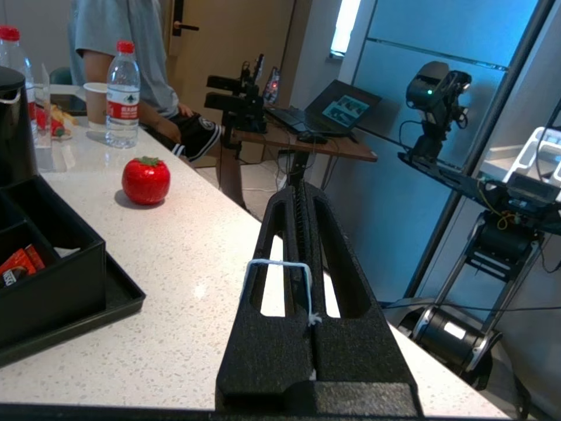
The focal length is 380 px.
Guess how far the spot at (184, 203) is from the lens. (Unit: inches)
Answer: around 24.5 inches
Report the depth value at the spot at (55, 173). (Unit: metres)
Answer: around 0.623 metres
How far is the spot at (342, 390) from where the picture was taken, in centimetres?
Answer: around 6.2 centimetres
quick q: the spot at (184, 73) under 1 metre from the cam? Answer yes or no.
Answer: no
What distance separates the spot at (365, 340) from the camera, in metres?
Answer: around 0.073 metres
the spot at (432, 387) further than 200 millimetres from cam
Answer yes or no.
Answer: yes
